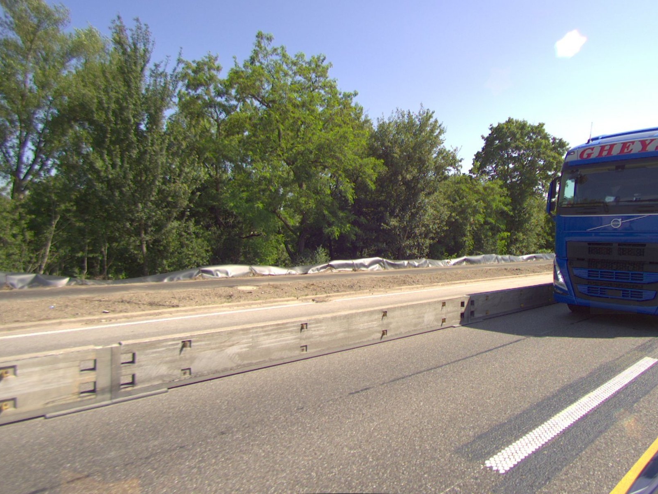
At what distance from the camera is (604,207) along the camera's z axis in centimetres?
754

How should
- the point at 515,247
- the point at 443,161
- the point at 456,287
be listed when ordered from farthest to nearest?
1. the point at 515,247
2. the point at 443,161
3. the point at 456,287

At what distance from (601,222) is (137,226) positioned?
48.1 ft

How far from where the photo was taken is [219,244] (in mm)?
18475

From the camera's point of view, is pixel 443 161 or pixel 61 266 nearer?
pixel 61 266

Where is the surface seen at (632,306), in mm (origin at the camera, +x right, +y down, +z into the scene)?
(5596, 1048, 7264)

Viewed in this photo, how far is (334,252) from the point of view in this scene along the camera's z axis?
910 inches

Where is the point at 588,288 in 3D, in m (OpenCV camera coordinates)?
(5.11, 0.79, 7.80)

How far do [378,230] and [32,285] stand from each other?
15.1m

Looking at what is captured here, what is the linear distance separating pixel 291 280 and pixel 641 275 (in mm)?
8775

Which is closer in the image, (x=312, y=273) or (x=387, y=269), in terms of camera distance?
(x=312, y=273)

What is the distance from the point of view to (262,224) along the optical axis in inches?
657

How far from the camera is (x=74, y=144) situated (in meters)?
14.2

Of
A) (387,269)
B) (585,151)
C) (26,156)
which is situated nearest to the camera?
(585,151)

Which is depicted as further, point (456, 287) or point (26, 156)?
point (26, 156)

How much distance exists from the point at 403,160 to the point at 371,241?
4.99 m

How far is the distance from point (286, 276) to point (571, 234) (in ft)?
30.3

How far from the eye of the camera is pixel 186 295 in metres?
9.81

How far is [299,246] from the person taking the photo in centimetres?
2083

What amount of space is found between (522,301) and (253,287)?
22.3ft

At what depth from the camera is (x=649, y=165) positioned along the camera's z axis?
303 inches

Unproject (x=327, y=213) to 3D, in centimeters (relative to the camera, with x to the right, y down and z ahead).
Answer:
(-3, -177, 2230)

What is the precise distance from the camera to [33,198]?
1339 cm
